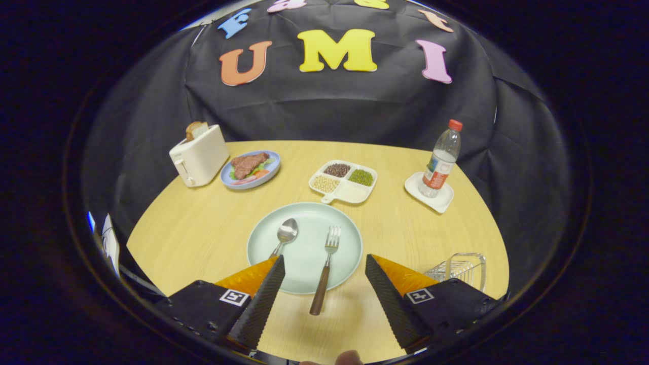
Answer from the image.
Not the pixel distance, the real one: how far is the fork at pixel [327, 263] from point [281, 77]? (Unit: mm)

809

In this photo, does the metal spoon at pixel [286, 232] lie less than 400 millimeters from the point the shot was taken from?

Yes

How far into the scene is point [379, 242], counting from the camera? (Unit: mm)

285

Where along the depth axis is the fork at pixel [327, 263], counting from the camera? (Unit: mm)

241

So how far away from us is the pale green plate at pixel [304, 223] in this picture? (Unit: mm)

320

